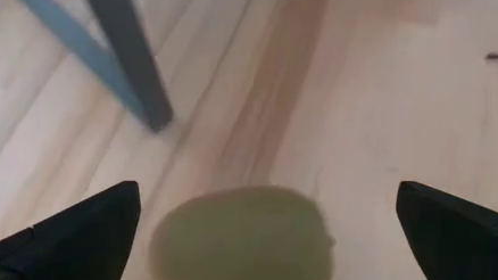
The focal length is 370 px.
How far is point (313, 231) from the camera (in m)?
0.174
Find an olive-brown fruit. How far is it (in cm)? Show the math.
Pixel: (241, 245)
Opposite edges: (152, 265), (332, 242)
Size in pixels = sqrt((332 - 152)**2 + (265 - 242)**2) = 181 px
True size ~ 8.5 cm
Distance from the camera = focal length * true size / size in pixels = 370 * 8.5 / 181 = 17.4 cm
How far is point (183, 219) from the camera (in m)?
0.180
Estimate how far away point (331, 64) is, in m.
0.216
